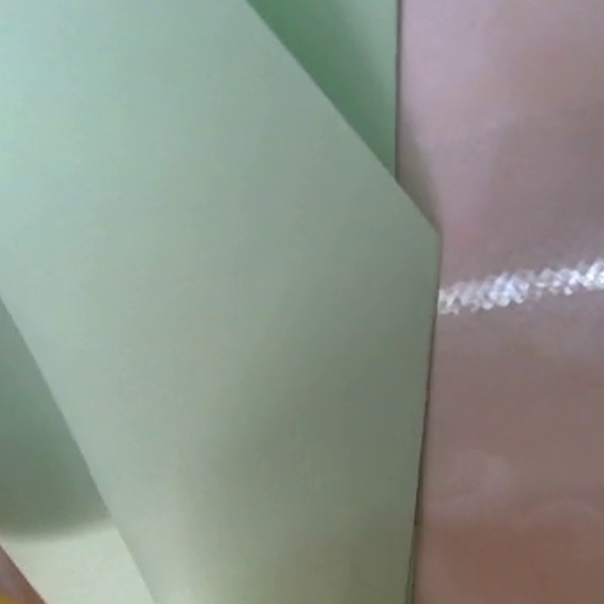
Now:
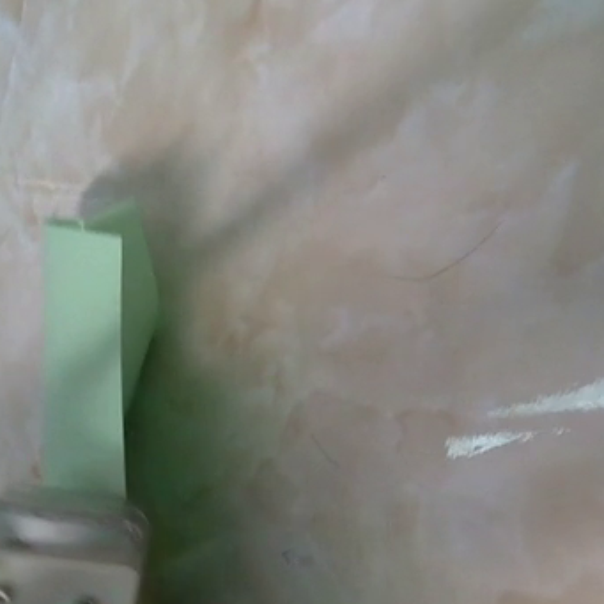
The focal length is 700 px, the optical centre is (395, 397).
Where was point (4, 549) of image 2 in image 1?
out of view
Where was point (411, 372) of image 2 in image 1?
out of view
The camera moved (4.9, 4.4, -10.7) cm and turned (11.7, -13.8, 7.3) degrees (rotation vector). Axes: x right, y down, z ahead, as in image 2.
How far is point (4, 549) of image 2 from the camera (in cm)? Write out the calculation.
Match in image 1: out of view, so can't triangulate
Depth ≈ 15.7 cm
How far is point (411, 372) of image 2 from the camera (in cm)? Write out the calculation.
Match in image 1: out of view, so can't triangulate
Depth ≈ 16.7 cm
